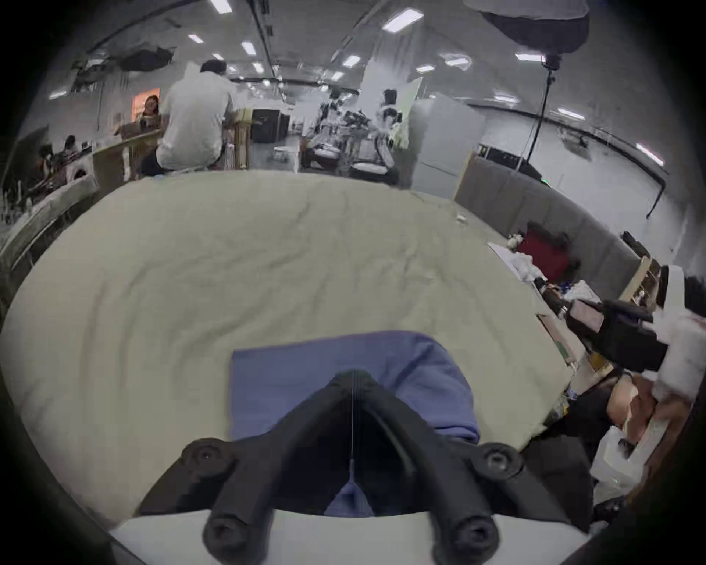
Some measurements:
Q: Tell me the distance from the viewpoint to the spot at pixel column 249, row 319. (in centimeters) Number only.
A: 23.7
Q: Which one is closer up, the spot at pixel column 309, row 286 or the spot at pixel column 407, row 174?
A: spot at pixel column 309, row 286
Q: Distance between the spot at pixel column 385, row 156 and the spot at pixel column 249, row 319 please
(in centimeters) Number only.
A: 315.5
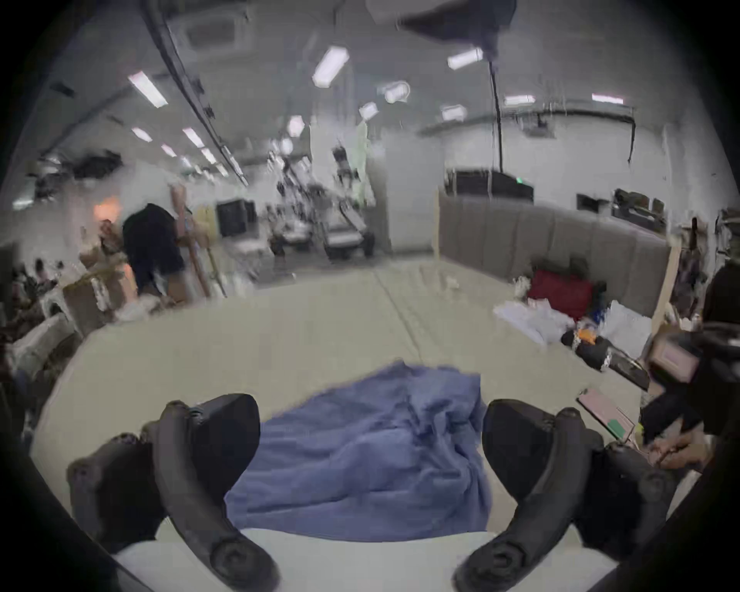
Q: Tell me the distance from the viewpoint to the spot at pixel column 324, row 345. (in centimeters) Number only.
A: 52.4
Q: Which one is closer up, the spot at pixel column 443, row 361 or the spot at pixel column 449, row 228?
A: spot at pixel column 443, row 361
Q: Distance between the spot at pixel column 443, row 361 and the spot at pixel column 322, row 133 please
(in centimeters) Number only.
A: 618.1
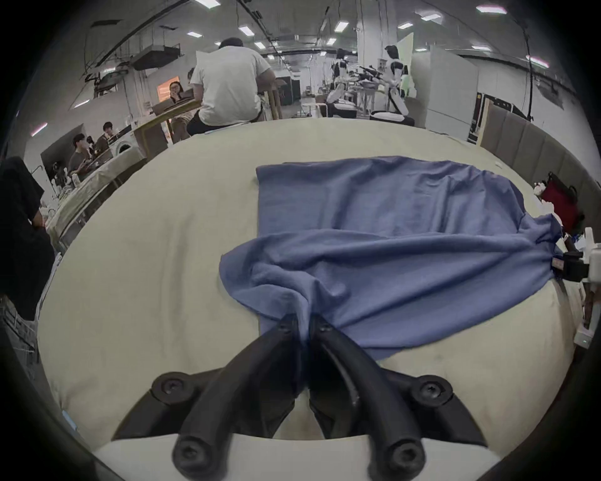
Q: Tell me the distance from the viewpoint to the spot at pixel column 173, row 131. (in centimeters) Number only.
A: 169.7
Q: Which one is closer up, the spot at pixel column 175, row 127 or the spot at pixel column 368, row 211?
A: spot at pixel column 368, row 211
Q: Distance between the spot at pixel column 393, row 203 and the spot at pixel column 205, row 163 please
(in centimeters) Number only.
A: 45.9
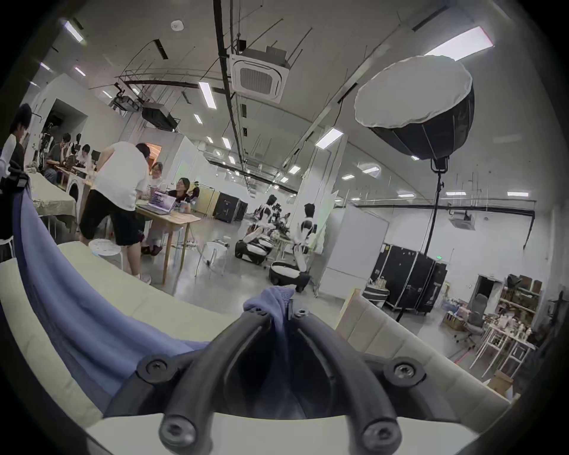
Q: Tell me the distance from the viewpoint to the spot at pixel column 283, row 223. (in centimeters) Number only.
A: 274.9
Q: Which one is closer up, the spot at pixel column 277, row 182 or the spot at pixel column 366, row 216?
A: spot at pixel column 366, row 216
Q: Distance between the spot at pixel column 283, row 223 and the spot at pixel column 164, row 116 please
(in centimeters) Number only.
A: 613.6
